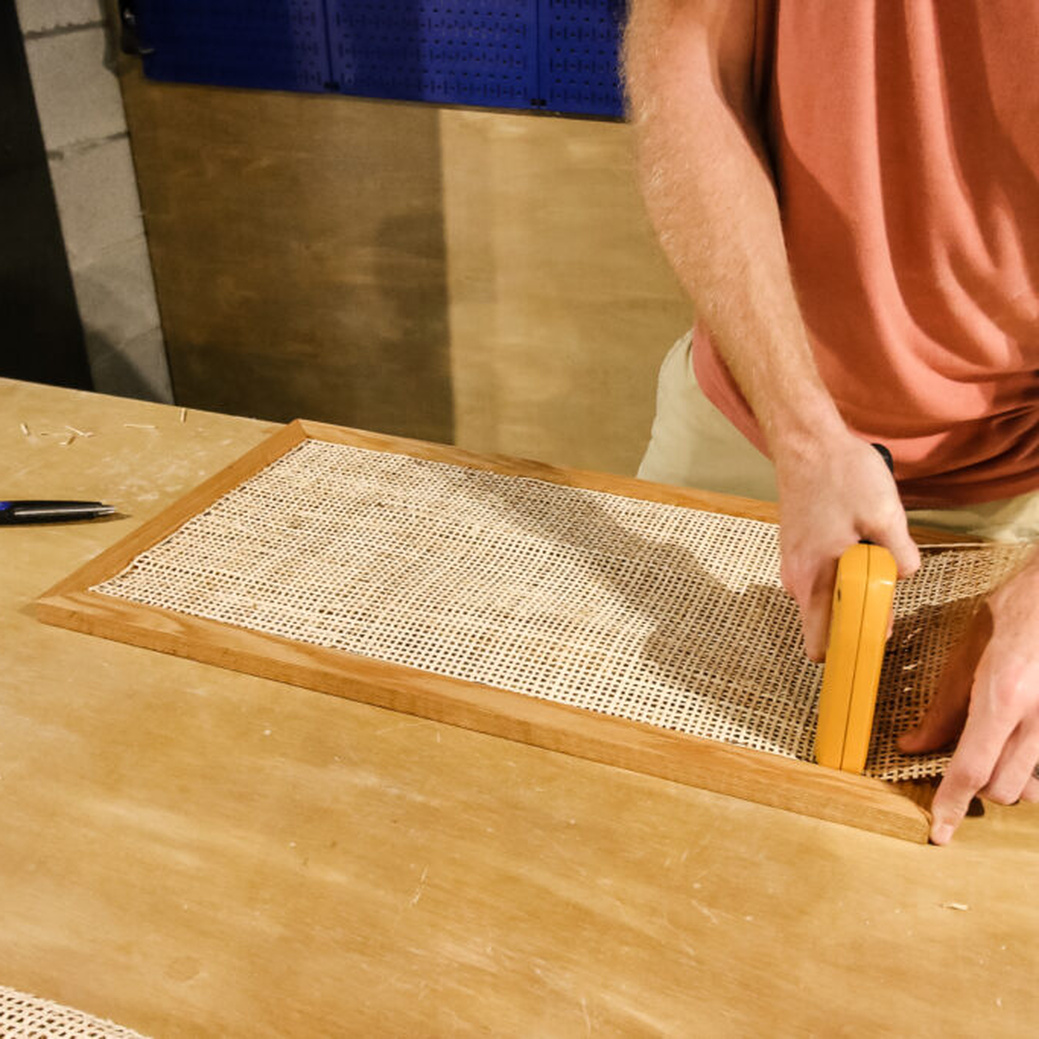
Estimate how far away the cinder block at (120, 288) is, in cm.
269.7
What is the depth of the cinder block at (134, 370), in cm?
280.1
